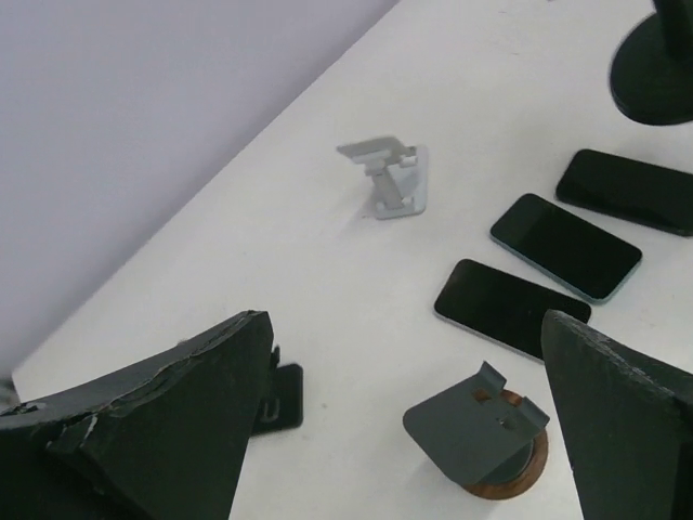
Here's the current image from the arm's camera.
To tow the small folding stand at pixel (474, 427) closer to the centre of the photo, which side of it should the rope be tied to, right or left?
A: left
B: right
A
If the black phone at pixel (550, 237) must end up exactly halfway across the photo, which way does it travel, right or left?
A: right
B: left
B
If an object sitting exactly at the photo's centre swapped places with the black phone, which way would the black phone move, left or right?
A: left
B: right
A
